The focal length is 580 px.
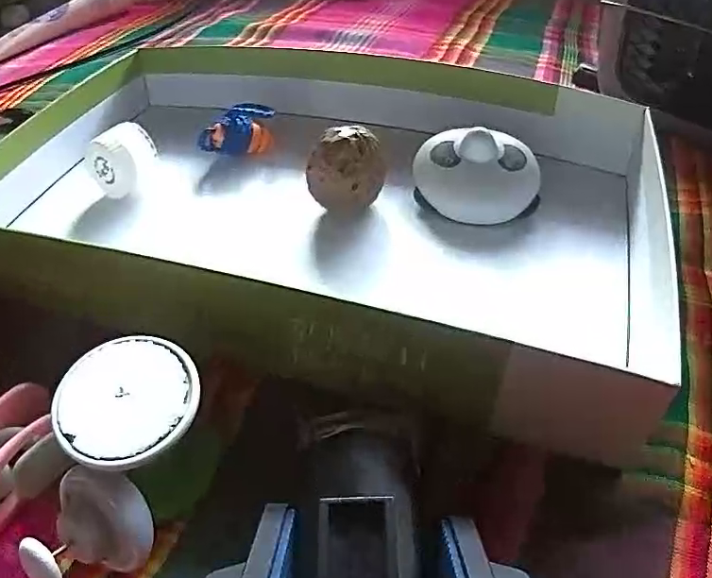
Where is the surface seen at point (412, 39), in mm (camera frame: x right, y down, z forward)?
(36, -164, 353)

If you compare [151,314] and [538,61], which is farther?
[538,61]

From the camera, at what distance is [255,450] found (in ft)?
0.452

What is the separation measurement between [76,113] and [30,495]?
0.593 ft

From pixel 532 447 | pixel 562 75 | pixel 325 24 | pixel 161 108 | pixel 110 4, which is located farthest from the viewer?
pixel 110 4

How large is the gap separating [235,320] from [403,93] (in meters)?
0.143

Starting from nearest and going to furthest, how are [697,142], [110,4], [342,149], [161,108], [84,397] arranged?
[84,397] → [342,149] → [697,142] → [161,108] → [110,4]

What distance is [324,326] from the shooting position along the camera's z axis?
0.428 ft

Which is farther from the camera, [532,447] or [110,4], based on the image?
[110,4]

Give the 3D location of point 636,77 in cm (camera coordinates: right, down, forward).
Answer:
(13.4, -10.7, 24.7)

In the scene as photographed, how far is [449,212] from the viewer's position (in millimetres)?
200

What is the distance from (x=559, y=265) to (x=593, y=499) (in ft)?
0.274

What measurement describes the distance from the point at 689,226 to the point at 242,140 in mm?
184

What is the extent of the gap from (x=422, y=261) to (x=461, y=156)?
43 mm

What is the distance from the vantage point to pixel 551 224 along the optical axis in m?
0.201

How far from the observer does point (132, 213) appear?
21.3 centimetres

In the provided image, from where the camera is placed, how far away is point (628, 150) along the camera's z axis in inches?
8.56

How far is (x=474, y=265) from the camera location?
0.185m

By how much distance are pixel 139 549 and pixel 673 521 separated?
0.125m

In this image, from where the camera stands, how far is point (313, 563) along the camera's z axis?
0.319 feet

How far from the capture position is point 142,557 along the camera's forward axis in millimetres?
109

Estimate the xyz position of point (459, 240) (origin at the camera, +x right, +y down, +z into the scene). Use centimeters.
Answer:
(3.5, -1.7, 19.4)

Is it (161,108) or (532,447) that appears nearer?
(532,447)
